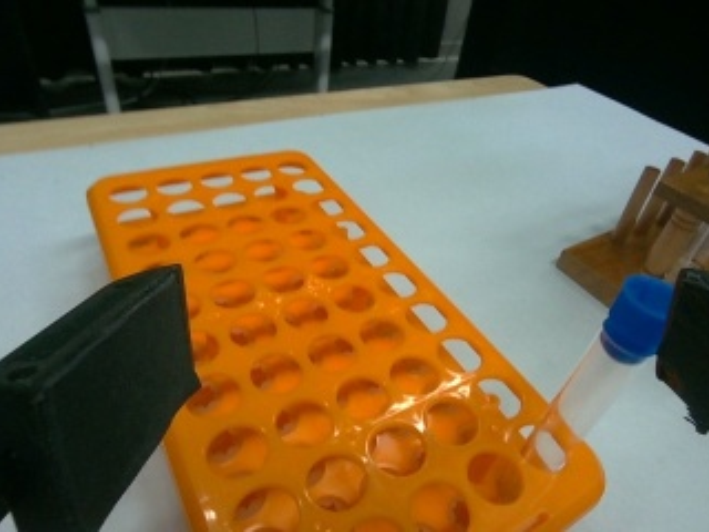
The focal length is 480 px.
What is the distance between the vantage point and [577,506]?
0.480 feet

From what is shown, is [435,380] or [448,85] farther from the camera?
[448,85]

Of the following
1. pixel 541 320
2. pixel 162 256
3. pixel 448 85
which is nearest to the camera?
pixel 162 256

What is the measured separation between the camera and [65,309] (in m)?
0.247

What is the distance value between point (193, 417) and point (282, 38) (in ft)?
5.992

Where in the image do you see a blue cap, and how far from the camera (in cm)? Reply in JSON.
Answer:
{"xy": [639, 313], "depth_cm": 10.3}

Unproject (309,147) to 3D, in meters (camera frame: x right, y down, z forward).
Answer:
(-0.038, -0.101, 0.412)

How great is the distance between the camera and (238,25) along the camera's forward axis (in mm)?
1642

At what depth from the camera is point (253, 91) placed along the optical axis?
2063 mm

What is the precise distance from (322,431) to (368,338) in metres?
0.047

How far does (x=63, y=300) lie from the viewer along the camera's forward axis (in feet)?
0.828

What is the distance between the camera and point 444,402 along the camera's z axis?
171mm

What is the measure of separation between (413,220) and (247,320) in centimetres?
18.4

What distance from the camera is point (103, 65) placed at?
4.895 ft

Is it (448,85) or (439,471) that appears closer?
(439,471)

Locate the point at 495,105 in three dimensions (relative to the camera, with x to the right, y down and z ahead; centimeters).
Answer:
(16.3, -18.6, 54.9)

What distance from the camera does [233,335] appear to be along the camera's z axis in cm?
18.7

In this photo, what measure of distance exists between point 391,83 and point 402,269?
7.606 feet
